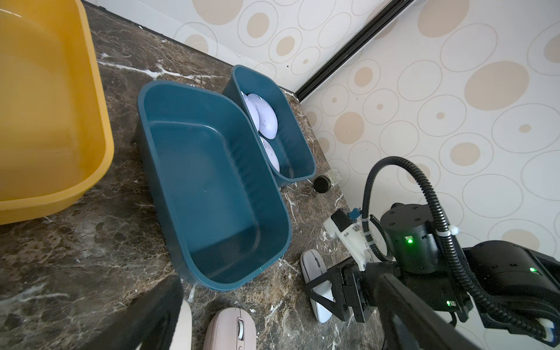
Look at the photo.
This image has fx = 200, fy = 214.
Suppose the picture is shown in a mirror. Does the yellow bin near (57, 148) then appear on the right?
yes

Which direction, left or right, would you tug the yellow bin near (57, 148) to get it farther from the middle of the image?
left

